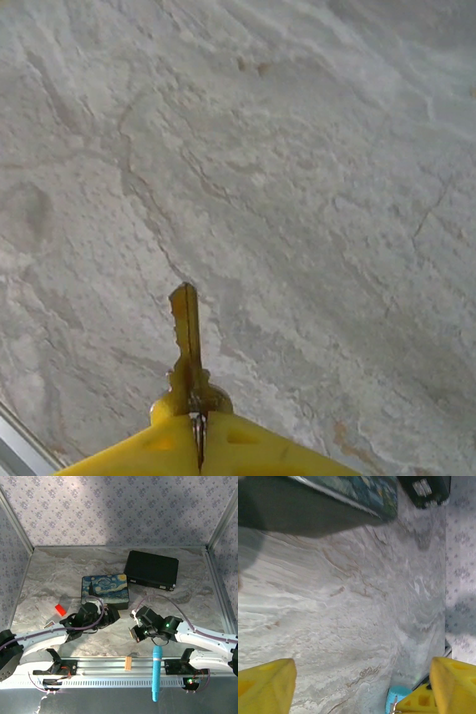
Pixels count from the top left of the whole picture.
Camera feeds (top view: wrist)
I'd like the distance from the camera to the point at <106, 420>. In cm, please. 18.2 centimeters
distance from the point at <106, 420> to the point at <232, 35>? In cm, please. 15.1 centimeters
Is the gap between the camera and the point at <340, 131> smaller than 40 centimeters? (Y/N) Y
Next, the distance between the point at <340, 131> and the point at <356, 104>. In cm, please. 1.0 centimeters
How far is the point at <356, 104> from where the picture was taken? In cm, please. 16.1 centimeters
